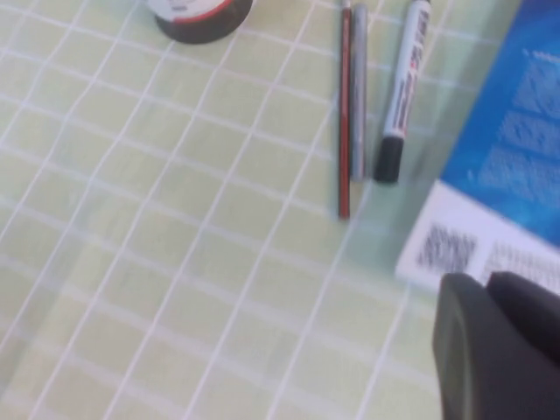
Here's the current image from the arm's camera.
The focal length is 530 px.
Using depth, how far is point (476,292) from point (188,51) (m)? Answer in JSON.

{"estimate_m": 0.369}

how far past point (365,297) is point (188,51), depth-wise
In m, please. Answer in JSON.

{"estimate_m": 0.091}

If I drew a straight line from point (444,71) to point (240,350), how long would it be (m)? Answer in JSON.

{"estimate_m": 0.238}

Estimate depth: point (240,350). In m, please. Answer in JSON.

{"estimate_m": 0.336}

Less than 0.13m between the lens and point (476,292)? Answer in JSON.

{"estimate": true}

